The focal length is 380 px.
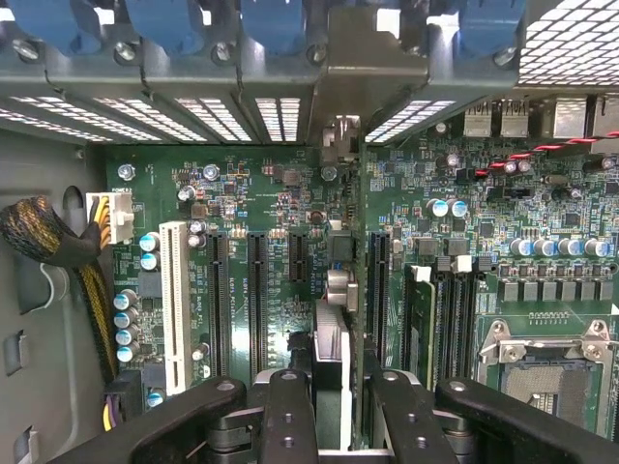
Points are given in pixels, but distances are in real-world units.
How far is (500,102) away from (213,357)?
189 mm

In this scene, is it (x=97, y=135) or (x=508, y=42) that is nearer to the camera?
(x=508, y=42)

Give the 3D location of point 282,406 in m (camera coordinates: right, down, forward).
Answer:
(-0.006, 0.042, 0.093)

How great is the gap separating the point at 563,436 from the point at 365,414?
52mm

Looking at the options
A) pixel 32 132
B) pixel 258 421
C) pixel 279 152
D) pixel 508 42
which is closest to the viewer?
pixel 508 42

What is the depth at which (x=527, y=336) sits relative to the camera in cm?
20.5

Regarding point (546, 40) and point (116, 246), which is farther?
point (116, 246)

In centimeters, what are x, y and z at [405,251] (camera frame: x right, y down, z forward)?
(5.0, 0.8, 19.7)

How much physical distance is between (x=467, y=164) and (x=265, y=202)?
105mm

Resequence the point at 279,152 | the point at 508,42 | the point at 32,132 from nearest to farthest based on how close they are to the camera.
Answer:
the point at 508,42, the point at 32,132, the point at 279,152

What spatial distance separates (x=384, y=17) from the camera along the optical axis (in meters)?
0.08

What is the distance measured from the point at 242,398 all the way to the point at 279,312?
9.6 centimetres

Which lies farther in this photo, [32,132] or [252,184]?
[252,184]

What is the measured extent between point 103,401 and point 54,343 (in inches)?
1.53

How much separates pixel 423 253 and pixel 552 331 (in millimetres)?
87

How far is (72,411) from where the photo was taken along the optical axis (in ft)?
0.56

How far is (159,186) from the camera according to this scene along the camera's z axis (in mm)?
188

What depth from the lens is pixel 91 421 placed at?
18.3cm

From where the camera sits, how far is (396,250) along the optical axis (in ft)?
0.64

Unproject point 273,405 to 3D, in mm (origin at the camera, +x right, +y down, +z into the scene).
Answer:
(-9, 42, 94)

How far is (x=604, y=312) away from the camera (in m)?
0.20

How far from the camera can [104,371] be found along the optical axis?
19.3 centimetres

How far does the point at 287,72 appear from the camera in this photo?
82mm
